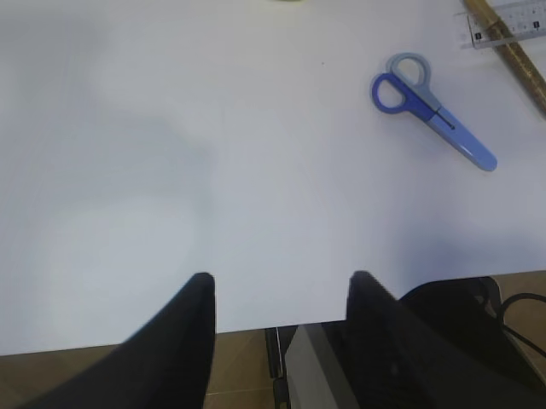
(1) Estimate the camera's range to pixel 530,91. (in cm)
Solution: 35.4 cm
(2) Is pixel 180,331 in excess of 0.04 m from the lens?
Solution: yes
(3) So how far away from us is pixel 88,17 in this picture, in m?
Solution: 0.341 m
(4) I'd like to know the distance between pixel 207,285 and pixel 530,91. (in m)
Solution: 0.355 m
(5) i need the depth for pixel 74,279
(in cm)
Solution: 34.0 cm
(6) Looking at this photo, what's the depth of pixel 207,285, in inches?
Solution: 4.2 in
